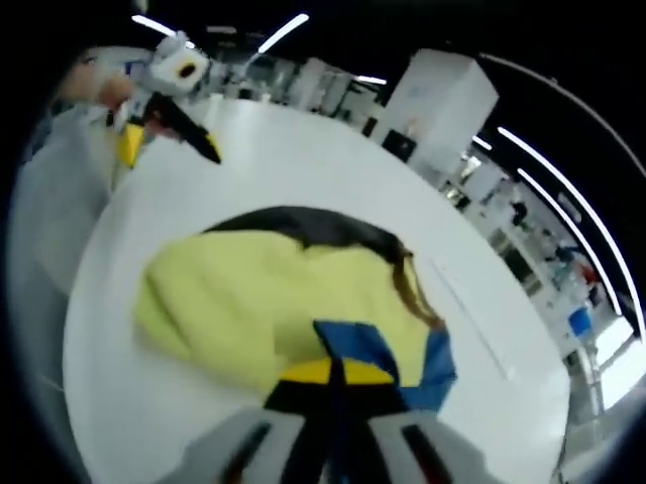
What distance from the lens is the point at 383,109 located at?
2.535 m

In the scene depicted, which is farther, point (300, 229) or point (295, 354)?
point (300, 229)

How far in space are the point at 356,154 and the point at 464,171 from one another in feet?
6.728

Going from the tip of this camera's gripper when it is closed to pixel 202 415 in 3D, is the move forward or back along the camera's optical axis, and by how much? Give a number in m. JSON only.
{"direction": "back", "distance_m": 0.025}

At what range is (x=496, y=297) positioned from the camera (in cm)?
42.9

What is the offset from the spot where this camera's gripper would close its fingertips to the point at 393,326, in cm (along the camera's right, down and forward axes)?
(6.0, 2.2, 10.6)

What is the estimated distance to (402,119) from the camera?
7.592 ft

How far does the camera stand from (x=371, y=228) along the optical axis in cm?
31.9

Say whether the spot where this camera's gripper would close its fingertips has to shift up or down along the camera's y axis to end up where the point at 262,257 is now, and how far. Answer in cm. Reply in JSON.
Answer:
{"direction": "up", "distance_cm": 5.7}

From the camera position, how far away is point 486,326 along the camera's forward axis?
0.321m

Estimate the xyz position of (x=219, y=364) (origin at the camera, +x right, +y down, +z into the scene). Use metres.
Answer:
(-0.079, 0.073, 0.119)

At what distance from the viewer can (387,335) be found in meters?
0.220

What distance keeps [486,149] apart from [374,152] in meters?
5.376

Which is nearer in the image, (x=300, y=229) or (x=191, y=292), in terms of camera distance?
(x=191, y=292)

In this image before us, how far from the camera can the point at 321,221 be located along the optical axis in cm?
26.5

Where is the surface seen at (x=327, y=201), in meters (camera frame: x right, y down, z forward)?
(-0.009, -0.111, 0.390)

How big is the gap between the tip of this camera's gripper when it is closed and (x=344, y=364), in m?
0.026

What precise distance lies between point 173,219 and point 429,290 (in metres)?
0.395

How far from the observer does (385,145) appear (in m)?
2.376

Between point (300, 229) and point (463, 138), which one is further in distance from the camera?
point (463, 138)

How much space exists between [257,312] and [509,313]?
0.600 metres

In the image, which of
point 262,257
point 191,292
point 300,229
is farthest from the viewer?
point 300,229

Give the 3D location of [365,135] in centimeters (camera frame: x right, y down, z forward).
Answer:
(54.4, -202.9, 299.7)

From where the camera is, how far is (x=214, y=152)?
238 mm

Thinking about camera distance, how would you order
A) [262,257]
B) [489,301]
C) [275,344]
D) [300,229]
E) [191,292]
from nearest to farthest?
[191,292], [275,344], [262,257], [300,229], [489,301]

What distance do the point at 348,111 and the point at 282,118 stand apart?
5174 mm

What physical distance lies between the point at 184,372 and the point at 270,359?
76mm
